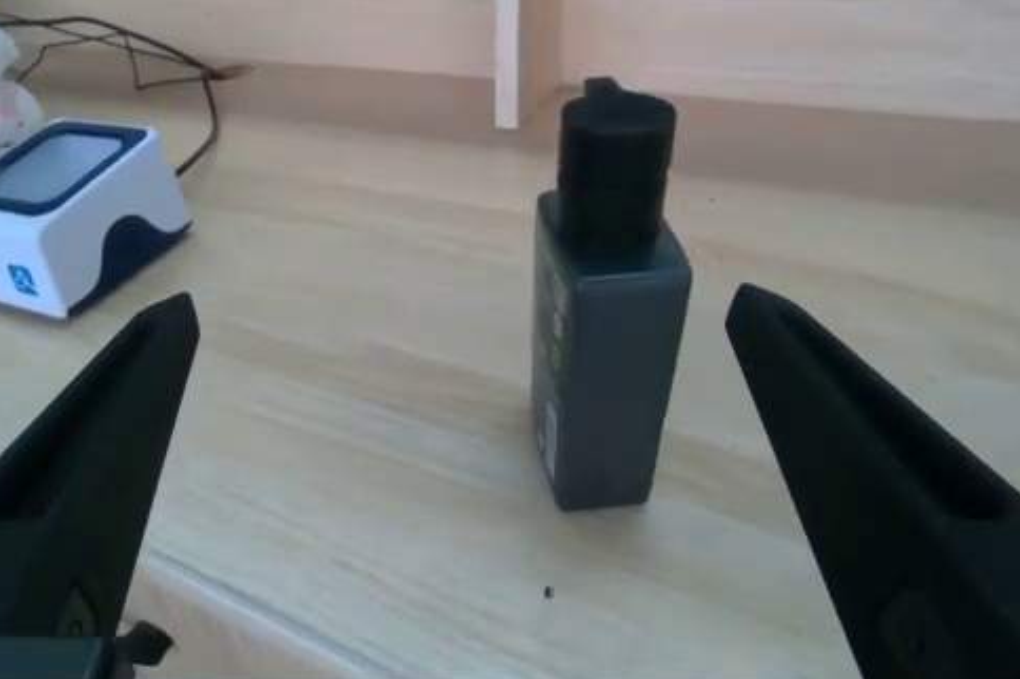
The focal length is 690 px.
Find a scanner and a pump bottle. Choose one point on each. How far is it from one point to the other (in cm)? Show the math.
Scanner: pixel (62, 211), depth ≈ 36.7 cm
Pump bottle: pixel (607, 308), depth ≈ 19.9 cm
Gap across the image ≈ 25.3 cm
Depth gap = 36.7 - 19.9 = 16.8 cm
Distance = √(gap across the image² + depth gap²) = √(25.3² + 16.8²) = 30.4 cm
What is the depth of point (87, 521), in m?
0.08
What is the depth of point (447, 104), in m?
0.57
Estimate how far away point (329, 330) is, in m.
0.36
